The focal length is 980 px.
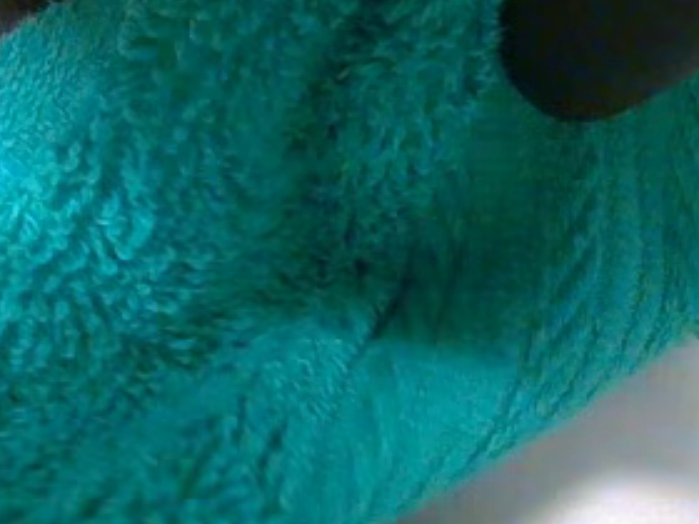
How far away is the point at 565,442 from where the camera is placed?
0.130 meters

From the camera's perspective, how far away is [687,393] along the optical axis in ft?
0.406

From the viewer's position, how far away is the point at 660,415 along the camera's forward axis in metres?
0.125

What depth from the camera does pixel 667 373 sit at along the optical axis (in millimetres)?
125

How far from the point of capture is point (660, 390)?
12.6cm

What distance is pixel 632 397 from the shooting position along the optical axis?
127 millimetres

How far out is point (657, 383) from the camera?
0.126 m

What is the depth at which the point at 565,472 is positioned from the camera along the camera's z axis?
0.129 metres
